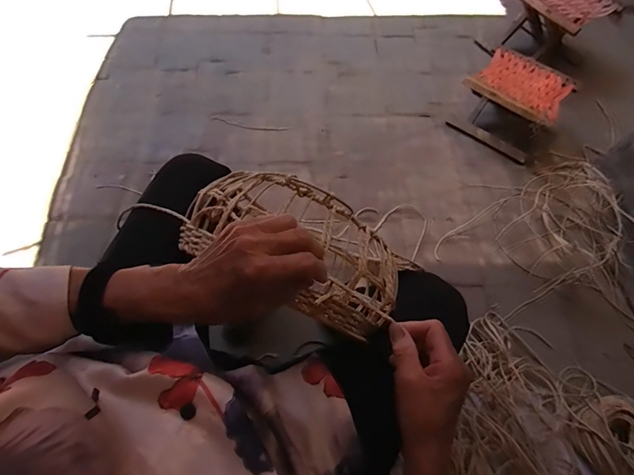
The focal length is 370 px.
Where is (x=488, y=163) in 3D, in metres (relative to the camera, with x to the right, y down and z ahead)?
(0.559, -0.242, 1.219)

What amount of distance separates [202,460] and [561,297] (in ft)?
3.714

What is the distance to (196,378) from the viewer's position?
0.314 m

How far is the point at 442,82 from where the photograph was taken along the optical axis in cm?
137.0

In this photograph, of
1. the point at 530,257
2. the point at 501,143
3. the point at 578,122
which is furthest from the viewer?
the point at 578,122

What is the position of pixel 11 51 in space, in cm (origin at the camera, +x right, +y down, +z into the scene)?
(-121.9, -74.0, 148.9)

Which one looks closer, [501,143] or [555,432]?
[555,432]

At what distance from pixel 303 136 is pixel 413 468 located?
1.042m

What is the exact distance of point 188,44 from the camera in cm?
142.1

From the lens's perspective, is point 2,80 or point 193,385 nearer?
point 193,385

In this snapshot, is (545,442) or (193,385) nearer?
(193,385)

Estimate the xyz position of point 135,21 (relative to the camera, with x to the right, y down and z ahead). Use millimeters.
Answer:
(-724, -859, 1488)

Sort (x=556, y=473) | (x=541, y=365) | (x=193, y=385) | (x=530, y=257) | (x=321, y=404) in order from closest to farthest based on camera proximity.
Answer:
(x=193, y=385) → (x=321, y=404) → (x=556, y=473) → (x=541, y=365) → (x=530, y=257)

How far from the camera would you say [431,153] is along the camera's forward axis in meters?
1.208

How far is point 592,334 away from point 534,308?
15.0 centimetres

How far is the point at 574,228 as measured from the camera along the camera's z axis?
3.740 feet

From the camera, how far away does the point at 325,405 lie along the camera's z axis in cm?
41.4

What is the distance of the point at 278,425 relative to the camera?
0.390 meters

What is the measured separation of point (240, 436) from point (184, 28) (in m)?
1.599

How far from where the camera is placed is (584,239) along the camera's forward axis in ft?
3.681

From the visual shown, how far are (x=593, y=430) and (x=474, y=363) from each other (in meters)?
0.282

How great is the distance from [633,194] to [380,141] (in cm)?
74.4

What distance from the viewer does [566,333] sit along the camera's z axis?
1038 millimetres
